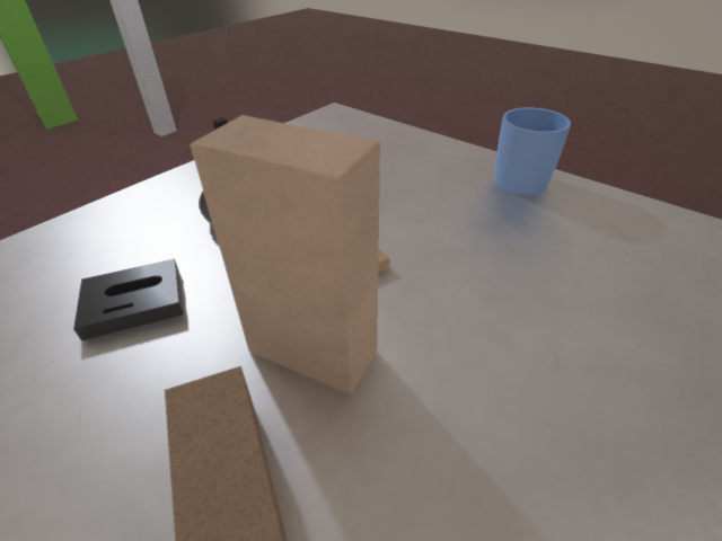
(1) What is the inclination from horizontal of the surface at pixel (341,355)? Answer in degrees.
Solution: 90
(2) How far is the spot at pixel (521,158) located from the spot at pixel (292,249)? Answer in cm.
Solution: 34.9
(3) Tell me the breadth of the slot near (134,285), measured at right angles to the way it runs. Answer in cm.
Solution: 1.6
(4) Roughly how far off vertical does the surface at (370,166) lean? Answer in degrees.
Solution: 0
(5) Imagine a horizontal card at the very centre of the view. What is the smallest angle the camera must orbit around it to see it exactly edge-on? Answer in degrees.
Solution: 41
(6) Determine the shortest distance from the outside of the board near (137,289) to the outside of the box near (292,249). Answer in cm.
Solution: 7.7
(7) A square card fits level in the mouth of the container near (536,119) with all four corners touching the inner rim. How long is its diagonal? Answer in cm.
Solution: 6.7
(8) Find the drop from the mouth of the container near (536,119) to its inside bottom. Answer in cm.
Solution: 7.5
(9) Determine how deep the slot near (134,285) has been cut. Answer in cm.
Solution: 1.1
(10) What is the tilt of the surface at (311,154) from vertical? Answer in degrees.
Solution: 90
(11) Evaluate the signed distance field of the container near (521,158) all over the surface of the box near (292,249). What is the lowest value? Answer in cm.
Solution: 29.0
